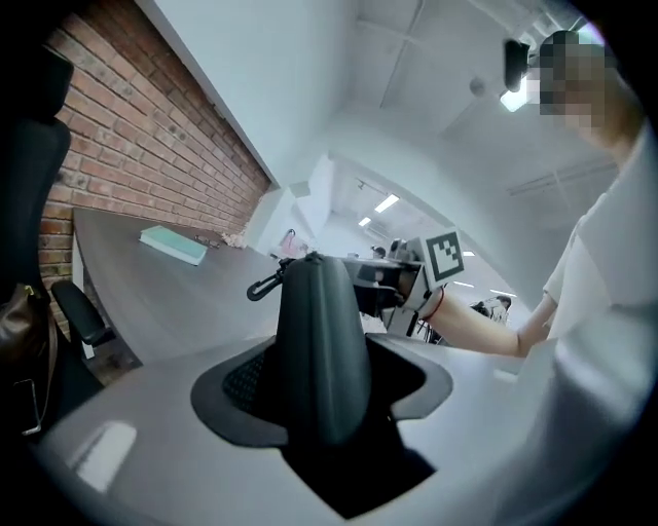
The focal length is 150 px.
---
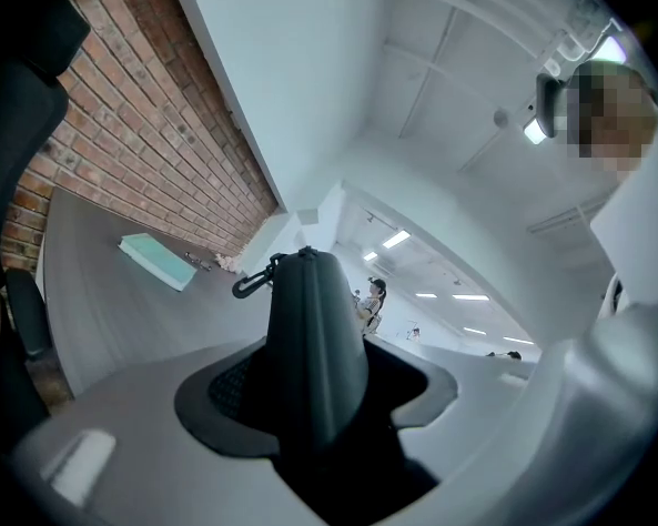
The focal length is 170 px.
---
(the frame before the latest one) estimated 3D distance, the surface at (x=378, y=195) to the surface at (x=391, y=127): 96.3 inches.
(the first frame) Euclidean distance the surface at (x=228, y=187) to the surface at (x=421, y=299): 52.1 inches.
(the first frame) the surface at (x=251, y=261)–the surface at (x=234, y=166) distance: 28.1 inches.
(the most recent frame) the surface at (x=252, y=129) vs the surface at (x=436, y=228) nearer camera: The surface at (x=252, y=129).
